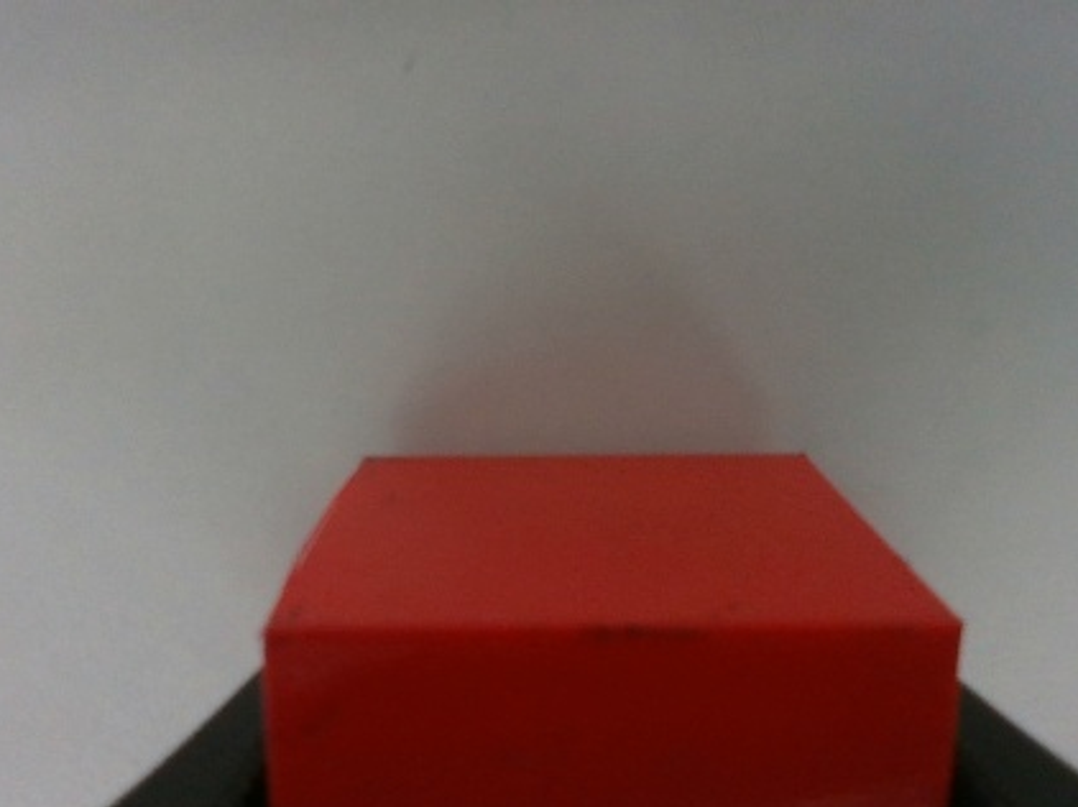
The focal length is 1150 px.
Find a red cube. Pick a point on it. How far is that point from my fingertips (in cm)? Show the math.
Where the fingertips would meet: at (601, 777), depth ≈ 11.9 cm
Red cube: at (611, 672), depth ≈ 8.8 cm
Ahead = object depth - fingertip depth = 8.8 - 11.9 = -3.1 cm
Right of the fingertips ≈ -0.1 cm
Down from the fingertips ≈ -1.6 cm
Total distance = sqrt(ahead^2 + right^2 + down^2) = sqrt((-3.1)^2 + (-0.1)^2 + (-1.6)^2) = 3.5 cm
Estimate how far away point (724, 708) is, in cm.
8.9
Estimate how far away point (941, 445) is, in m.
0.140
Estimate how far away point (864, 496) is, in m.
0.140
